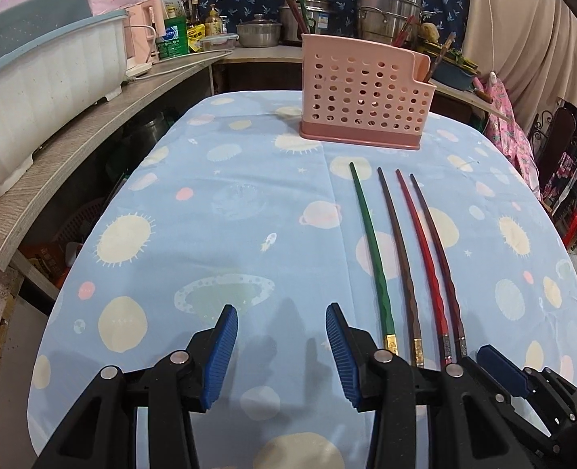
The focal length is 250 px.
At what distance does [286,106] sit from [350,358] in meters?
0.42

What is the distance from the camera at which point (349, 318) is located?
16.3cm

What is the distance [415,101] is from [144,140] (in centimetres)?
60.3

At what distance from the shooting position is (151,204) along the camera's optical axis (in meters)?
0.23

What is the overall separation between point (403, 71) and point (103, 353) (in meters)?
0.42

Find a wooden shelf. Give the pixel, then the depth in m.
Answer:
(78, 144), 0.218 m

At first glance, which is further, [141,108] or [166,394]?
[141,108]

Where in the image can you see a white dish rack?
[34, 104]

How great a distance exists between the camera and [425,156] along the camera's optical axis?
0.31 metres

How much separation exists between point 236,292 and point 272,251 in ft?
0.15

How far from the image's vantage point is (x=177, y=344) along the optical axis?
14.6 cm

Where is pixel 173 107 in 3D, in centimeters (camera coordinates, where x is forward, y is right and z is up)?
(62.0, -34.2, 38.7)

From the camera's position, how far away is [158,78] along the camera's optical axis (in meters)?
0.40

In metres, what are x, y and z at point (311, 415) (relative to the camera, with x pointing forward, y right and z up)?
(0.121, 0.015, -0.109)

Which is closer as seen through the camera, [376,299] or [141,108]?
[376,299]

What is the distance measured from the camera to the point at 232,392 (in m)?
0.13

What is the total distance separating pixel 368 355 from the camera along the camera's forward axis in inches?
3.08

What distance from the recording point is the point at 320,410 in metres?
0.12

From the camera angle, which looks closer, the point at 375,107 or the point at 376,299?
the point at 376,299

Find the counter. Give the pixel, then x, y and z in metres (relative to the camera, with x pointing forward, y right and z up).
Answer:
(264, 51), at (0.708, -0.080, 0.654)
